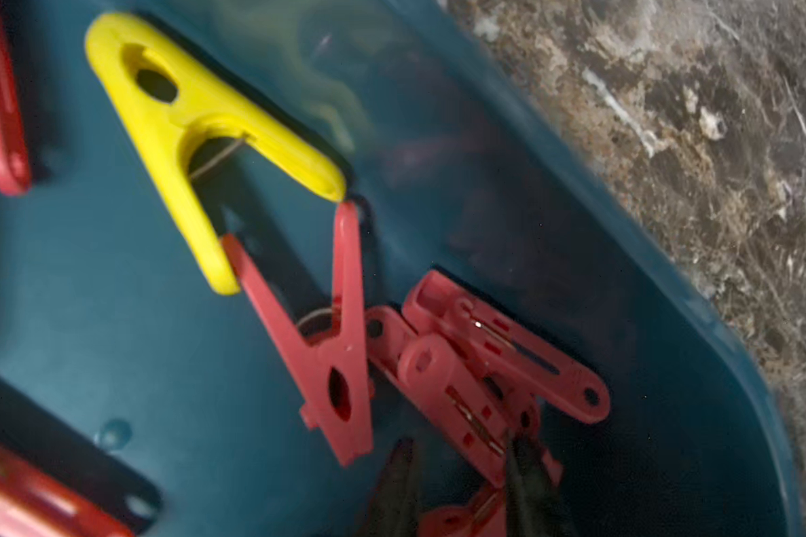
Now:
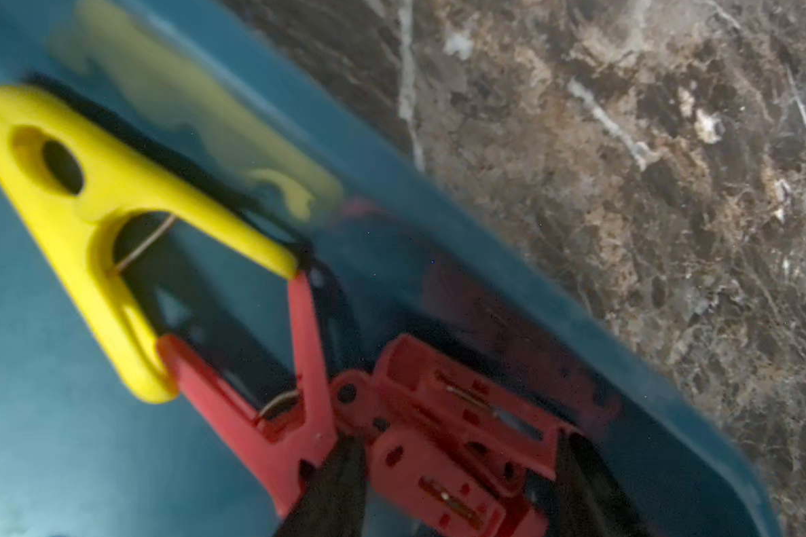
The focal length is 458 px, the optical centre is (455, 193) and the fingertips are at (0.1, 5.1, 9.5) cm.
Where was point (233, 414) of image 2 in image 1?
[282, 315]
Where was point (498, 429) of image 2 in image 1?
[518, 361]
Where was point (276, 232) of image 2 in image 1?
[329, 159]
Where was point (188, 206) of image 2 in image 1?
[258, 125]
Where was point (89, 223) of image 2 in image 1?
[179, 126]
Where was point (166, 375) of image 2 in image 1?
[231, 271]
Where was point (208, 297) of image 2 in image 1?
[262, 214]
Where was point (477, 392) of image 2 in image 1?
[497, 327]
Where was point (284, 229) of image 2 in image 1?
[335, 158]
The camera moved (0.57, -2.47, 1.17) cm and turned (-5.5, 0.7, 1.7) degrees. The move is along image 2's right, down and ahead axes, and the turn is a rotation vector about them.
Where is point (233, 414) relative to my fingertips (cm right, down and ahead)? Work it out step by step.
Match in image 1: (282, 315)
Lens distortion: small
Without the rotation = (282, 315) rotated by (5.5, -0.7, -1.7) degrees = (282, 274)
Shift in y = 274 - 414 = -140 px
Pixels from centre = 274 - 193 = 81 px
Depth = (focal length * move down - pixels from centre * move ahead) / shift = (458 * (-2.47) - 81 * 1.17) / (-140) = (-1131.26 - 94.77) / (-140) = -1226.03 / (-140) = 8.8 cm
Right of the camera: about -4.2 cm
Down from the camera: about 3.9 cm
Offset = (right, down, depth) - fingertips = (-4.2, 3.9, 8.8) - (0.1, 5.1, 9.5) = (-4.3, -1.2, -0.7) cm
Would the fingertips close on that exact spot? maybe
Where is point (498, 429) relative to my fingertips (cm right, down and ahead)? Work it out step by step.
Match in image 1: (518, 361)
Lens distortion: small
Without the rotation = (518, 361) rotated by (5.5, -0.7, -1.7) degrees = (515, 311)
Shift in y = 311 - 429 = -118 px
Pixels from centre = 311 - 193 = 118 px
Depth = (focal length * move down - pixels from centre * move ahead) / shift = (458 * (-2.47) - 118 * 1.17) / (-118) = (-1131.26 - 138.06) / (-118) = -1269.32 / (-118) = 10.8 cm
Right of the camera: about 1.0 cm
Down from the camera: about 5.2 cm
Offset = (right, down, depth) - fingertips = (1.0, 5.2, 10.8) - (0.1, 5.1, 9.5) = (0.9, 0.1, 1.3) cm
Would the fingertips close on that exact spot? maybe
